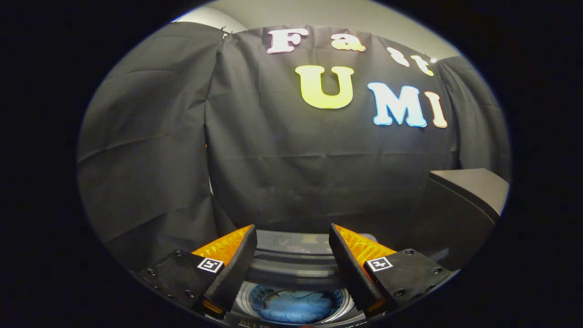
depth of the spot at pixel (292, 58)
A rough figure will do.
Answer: 62 cm.
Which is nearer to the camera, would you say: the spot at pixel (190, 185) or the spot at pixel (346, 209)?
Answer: The spot at pixel (190, 185).
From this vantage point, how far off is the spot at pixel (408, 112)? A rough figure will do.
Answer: 61 cm.
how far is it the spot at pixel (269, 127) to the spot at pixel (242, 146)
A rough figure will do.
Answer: 17 cm.
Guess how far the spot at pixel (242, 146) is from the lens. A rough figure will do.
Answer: 68 cm.
